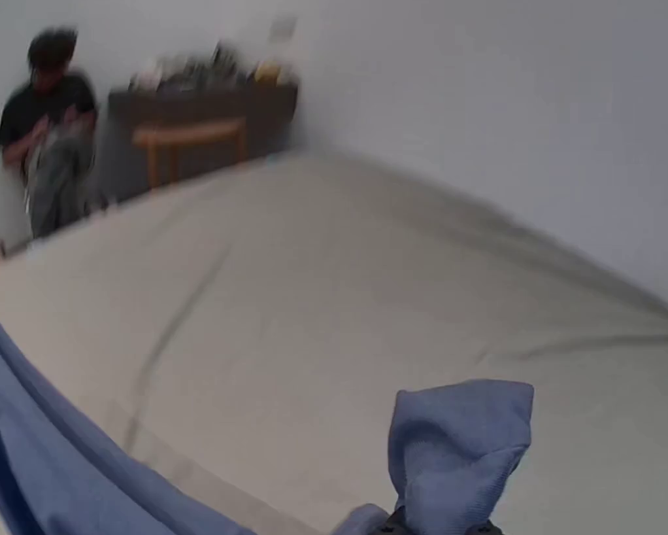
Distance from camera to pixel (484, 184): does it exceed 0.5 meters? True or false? true
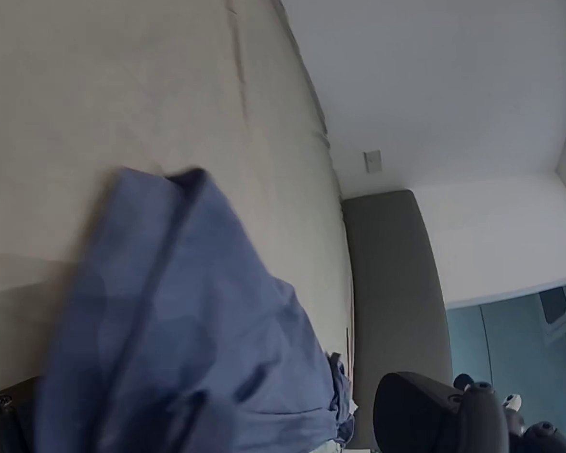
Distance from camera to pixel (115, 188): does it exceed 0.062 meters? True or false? true
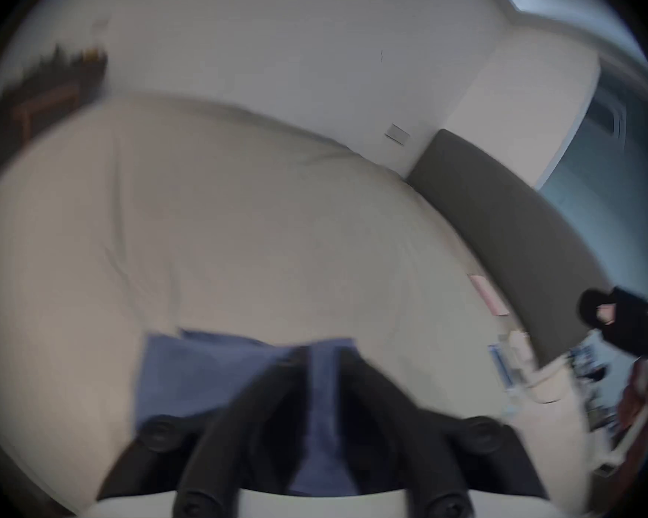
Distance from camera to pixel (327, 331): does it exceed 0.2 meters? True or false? true
